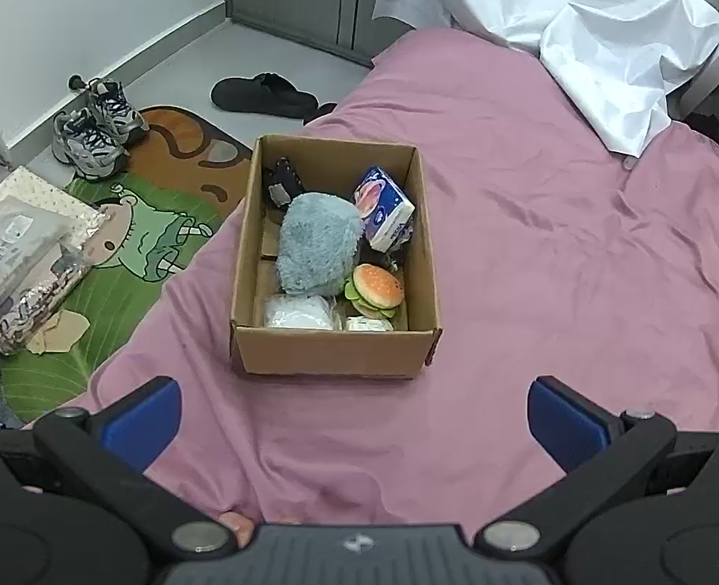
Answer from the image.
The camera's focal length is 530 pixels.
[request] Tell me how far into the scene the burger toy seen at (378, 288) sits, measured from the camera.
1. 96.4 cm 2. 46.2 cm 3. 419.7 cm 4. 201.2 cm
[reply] 2.
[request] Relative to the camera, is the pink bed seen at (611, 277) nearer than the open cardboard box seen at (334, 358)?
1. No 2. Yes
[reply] 1.
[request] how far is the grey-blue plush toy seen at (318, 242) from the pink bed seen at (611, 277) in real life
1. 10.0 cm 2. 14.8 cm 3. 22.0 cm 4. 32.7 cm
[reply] 4.
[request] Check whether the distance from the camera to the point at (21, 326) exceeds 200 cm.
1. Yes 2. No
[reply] 2.
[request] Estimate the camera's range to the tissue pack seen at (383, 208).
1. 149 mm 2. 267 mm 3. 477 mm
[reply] 3.
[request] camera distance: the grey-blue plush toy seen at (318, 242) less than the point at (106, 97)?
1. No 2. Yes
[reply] 2.
